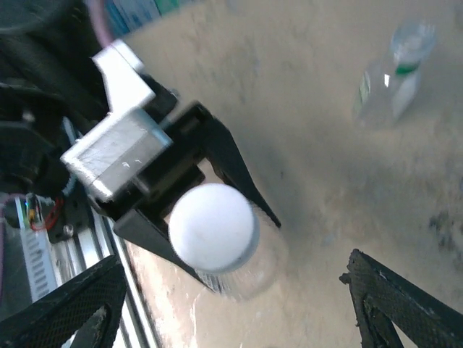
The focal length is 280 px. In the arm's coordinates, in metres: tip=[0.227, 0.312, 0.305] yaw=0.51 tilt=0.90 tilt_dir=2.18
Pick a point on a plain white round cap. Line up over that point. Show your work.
Plain white round cap: pixel (213, 227)
Spot straight below the gripper: (244, 274)
Gap right in the picture ≈ -0.012 m
Gap up in the picture ≈ 0.019 m
Picture right, in the arm's axes = (cos(yaw), sin(yaw)) = (cos(0.51), sin(0.51)) = (0.873, 0.488)
Picture up, in the arm's axes = (-sin(yaw), cos(yaw)) = (-0.488, 0.873)
Move = gap right × picture right + gap up × picture up = -0.012 × (0.873, 0.488) + 0.019 × (-0.488, 0.873) = (-0.020, 0.011) m
Goal = tip + move = (0.227, 0.312) + (-0.020, 0.011) = (0.207, 0.323) m
Length of the move = √((-0.020)² + 0.011²) = 0.023 m
Lined up already (within 0.02 m)? 0.023 ≥ 0.02, so no
